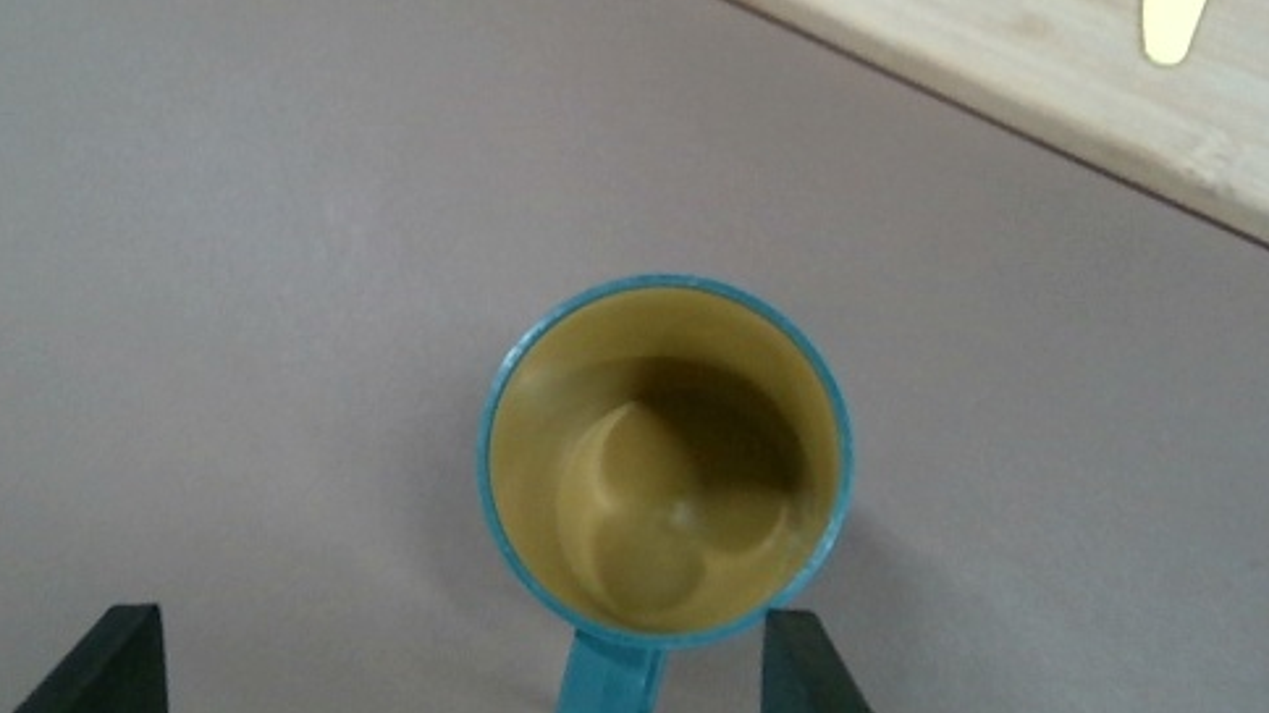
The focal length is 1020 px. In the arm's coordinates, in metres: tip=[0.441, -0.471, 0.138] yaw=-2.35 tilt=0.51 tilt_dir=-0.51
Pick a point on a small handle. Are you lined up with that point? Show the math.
Small handle: at (609, 690)
Spot straight below the gripper: (570, 687)
Error right in the picture ≈ 0.018 m
Error up in the picture ≈ -0.002 m
Picture right, in the arm's axes = (cos(yaw), sin(yaw)) = (cos(-2.35), sin(-2.35)) = (-0.703, -0.711)
Picture up, in the arm's axes = (-sin(yaw), cos(yaw)) = (0.711, -0.703)
Move = error right × picture right + error up × picture up = 0.018 × (-0.703, -0.711) + (-0.002) × (0.711, -0.703) = (-0.014, -0.011) m
New position = tip + move = (0.441, -0.471) + (-0.014, -0.011) = (0.427, -0.482) m
Distance to move = √((-0.014)² + (-0.011)²) = 0.018 m
Lined up (within 0.02 m)? 0.018 < 0.02, so yes
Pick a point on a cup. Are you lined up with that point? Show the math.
Cup: at (667, 431)
Spot straight below the gripper: (570, 687)
Error right in the picture ≈ 0.034 m
Error up in the picture ≈ 0.074 m
Picture right, in the arm's axes = (cos(yaw), sin(yaw)) = (cos(-2.35), sin(-2.35)) = (-0.703, -0.711)
Picture up, in the arm's axes = (-sin(yaw), cos(yaw)) = (0.711, -0.703)
Move = error right × picture right + error up × picture up = 0.034 × (-0.703, -0.711) + 0.074 × (0.711, -0.703) = (0.029, -0.076) m
New position = tip + move = (0.441, -0.471) + (0.029, -0.076) = (0.470, -0.547) m
Distance to move = √(0.029² + (-0.076)²) = 0.081 m
Lined up (within 0.02 m)? 0.081 ≥ 0.02, so no
